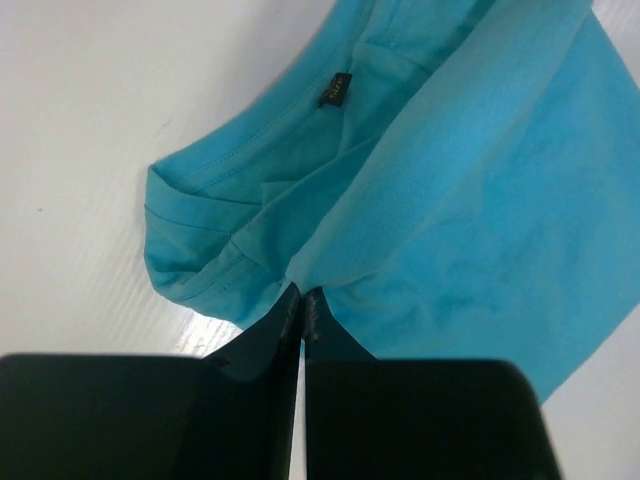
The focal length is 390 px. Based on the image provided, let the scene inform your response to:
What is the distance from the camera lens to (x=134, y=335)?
21.4 centimetres

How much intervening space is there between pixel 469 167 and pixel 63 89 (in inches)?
7.48

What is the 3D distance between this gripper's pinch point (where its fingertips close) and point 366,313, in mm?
56

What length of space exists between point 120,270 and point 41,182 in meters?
0.058

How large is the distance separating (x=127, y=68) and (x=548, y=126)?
0.213 metres

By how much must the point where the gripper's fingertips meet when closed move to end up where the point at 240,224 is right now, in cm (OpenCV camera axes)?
(-3.4, -2.6, 5.0)

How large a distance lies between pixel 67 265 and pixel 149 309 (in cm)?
4.7

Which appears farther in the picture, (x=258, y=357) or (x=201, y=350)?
(x=201, y=350)

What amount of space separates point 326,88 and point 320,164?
0.126 ft

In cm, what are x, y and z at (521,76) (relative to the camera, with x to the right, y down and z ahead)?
(7.2, -5.9, 13.8)

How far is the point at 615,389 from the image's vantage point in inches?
10.08

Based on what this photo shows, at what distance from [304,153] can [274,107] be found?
1.08 inches

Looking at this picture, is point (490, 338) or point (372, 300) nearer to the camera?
point (372, 300)

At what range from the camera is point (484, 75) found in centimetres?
13.7

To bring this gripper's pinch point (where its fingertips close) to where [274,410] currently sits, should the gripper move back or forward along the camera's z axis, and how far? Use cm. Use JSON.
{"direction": "back", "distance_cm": 9.3}

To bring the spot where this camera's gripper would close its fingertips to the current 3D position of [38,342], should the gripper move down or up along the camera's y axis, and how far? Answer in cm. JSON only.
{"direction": "down", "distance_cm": 3.7}

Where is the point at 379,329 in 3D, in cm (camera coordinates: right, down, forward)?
(3.0, 4.3, 19.7)

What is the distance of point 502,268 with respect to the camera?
211mm

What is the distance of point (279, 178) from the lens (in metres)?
0.200

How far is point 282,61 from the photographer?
0.644ft

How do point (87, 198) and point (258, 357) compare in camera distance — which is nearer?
point (258, 357)

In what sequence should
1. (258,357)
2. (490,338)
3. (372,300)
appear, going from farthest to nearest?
(490,338) > (372,300) > (258,357)

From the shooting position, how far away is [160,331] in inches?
8.49

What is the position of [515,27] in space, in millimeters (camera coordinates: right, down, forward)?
(71, -79, 141)

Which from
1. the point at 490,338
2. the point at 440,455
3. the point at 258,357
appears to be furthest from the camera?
the point at 490,338

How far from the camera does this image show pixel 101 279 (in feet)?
0.679

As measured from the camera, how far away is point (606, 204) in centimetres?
21.0
